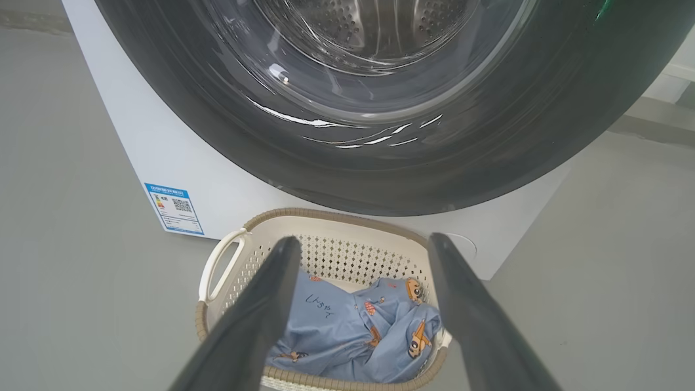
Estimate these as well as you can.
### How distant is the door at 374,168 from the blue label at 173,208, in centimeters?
About 33.2 centimeters

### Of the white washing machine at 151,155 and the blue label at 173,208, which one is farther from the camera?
The blue label

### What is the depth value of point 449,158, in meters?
About 0.326 meters

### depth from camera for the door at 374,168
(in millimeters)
About 353 millimeters

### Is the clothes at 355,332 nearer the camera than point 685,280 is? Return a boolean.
True

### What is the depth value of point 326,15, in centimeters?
About 34.0 centimeters

